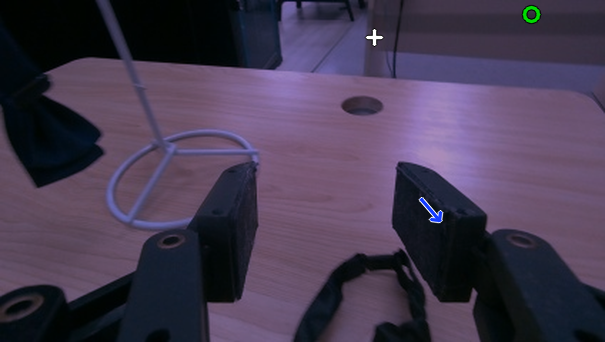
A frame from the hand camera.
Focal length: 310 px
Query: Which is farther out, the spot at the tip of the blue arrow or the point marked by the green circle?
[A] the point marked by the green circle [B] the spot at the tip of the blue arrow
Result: [A] the point marked by the green circle
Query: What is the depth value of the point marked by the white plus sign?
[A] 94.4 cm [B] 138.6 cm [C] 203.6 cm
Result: [B] 138.6 cm
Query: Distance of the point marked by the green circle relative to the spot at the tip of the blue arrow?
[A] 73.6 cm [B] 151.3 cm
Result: [B] 151.3 cm
